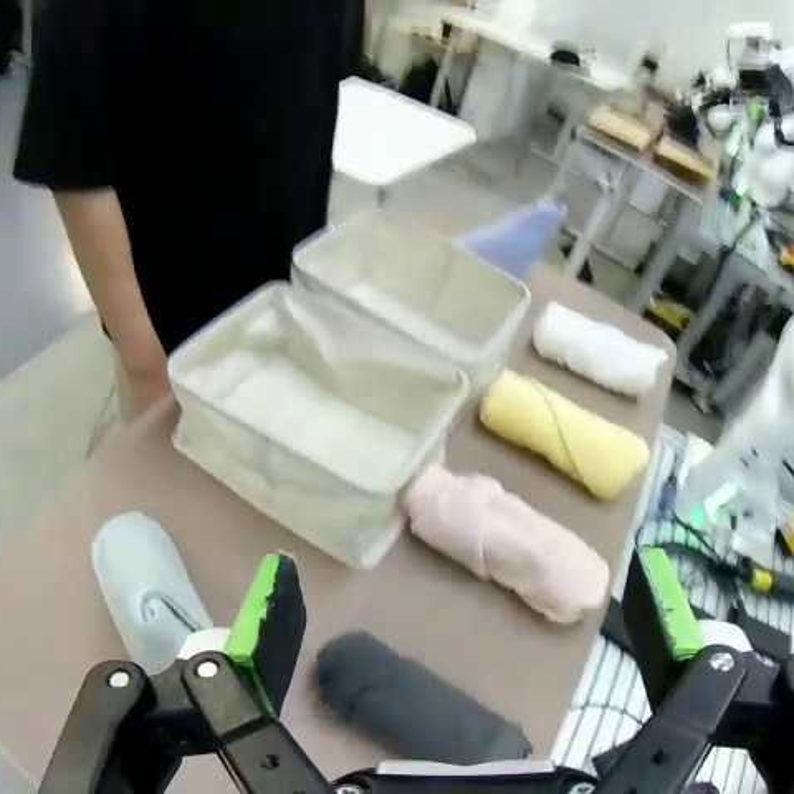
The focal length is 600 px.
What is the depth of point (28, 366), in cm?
162.3
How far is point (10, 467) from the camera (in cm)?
138.5
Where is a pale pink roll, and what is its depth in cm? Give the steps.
Pixel: (475, 521)
Endpoints: (486, 577), (531, 508)
Apparent size = √((531 − 486)² + (577 − 508)²) = 82 px
True size ≈ 9.2 cm
Distance = focal length × true size / apparent size = 600 × 9.2 / 82 = 67.3 cm
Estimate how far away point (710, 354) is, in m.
2.636
